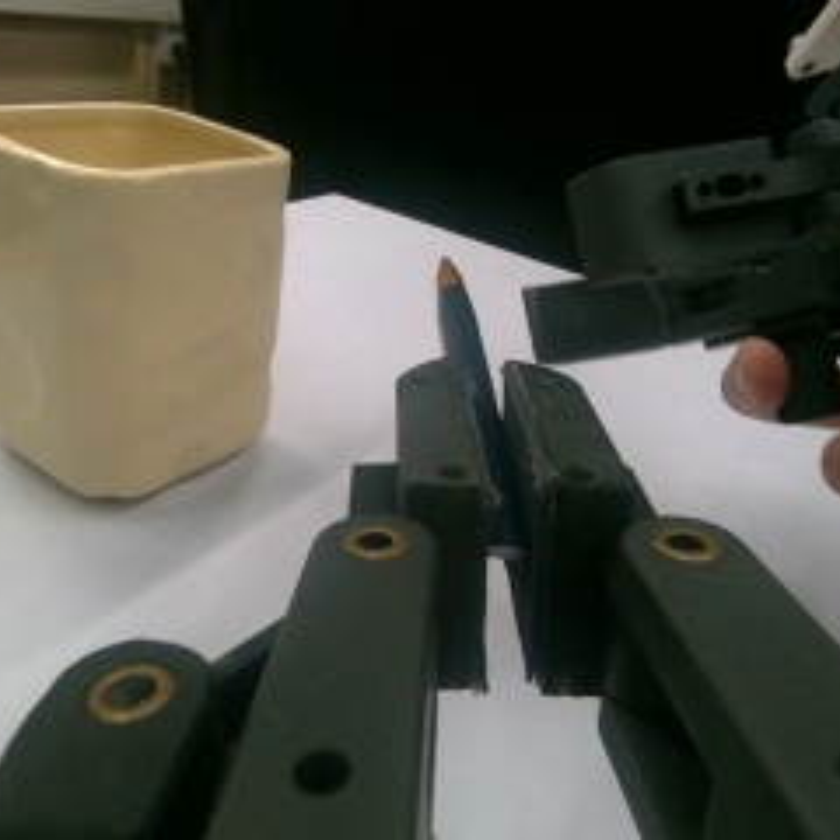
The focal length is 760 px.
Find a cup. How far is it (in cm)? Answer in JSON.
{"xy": [117, 292], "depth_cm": 21.1}
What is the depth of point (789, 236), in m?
0.173
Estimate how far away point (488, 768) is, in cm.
19.1
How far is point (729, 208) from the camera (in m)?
0.170
